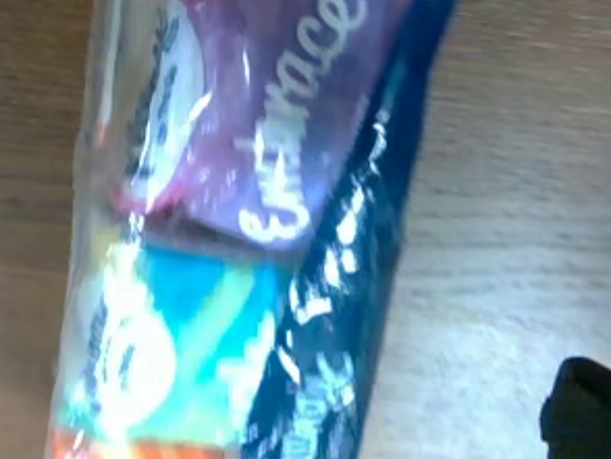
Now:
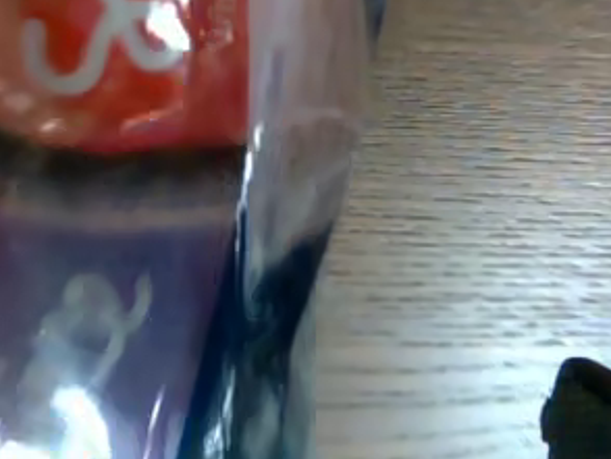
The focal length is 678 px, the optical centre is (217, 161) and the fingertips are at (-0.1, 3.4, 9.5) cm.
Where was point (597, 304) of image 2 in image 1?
[575, 168]
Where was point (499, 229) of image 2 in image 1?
[511, 101]
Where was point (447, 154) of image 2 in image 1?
[480, 38]
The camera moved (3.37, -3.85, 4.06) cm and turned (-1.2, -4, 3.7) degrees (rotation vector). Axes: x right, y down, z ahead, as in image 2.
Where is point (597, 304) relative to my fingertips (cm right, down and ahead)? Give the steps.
Same point in image 1: (575, 168)
Lens distortion: small
With the camera's turn undone = (575, 168) rotated by (1.2, 4, -3.7) degrees = (637, 128)
Parallax in y = 128 − 304 = -176 px
Pixels from centre = 128 − 161 = -33 px
Depth = (focal length × move down − pixels from centre × move ahead) / parallax = (678 × (-3.85) − (-33) × 4.06) / (-176) = (-2610.3 − (-133.98)) / (-176) = -2476.32 / (-176) = 14.1 cm
Right of the camera = (x − centre x) × depth / focal length = (597 − 217) × 14.1 / 678 = 7.9 cm
Down from the camera = (y − centre y) × depth / focal length = (304 − 161) × 14.1 / 678 = 3.0 cm
From the fingertips = (right, down, depth) − fingertips = (7.9, 3.0, 14.1) − (-0.1, 3.4, 9.5) = (8.0, -0.4, 4.6) cm
Would the fingertips close on that exact spot? no
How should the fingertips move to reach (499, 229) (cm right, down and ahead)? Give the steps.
Same point in image 1: (511, 101)
Lens distortion: small
With the camera's turn undone = (511, 101) rotated by (1.2, 4, -3.7) degrees = (565, 63)
Parallax in y = 63 − 229 = -166 px
Pixels from centre = 63 − 161 = -98 px
Depth = (focal length × move down − pixels from centre × move ahead) / parallax = (678 × (-3.85) − (-98) × 4.06) / (-166) = (-2610.3 − (-397.88)) / (-166) = -2212.42 / (-166) = 13.3 cm
Right of the camera = (x − centre x) × depth / focal length = (499 − 217) × 13.3 / 678 = 5.5 cm
Down from the camera = (y − centre y) × depth / focal length = (229 − 161) × 13.3 / 678 = 1.3 cm
From the fingertips = (right, down, depth) − fingertips = (5.5, 1.3, 13.3) − (-0.1, 3.4, 9.5) = (5.6, -2.1, 3.8) cm
Would the fingertips close on that exact spot? no
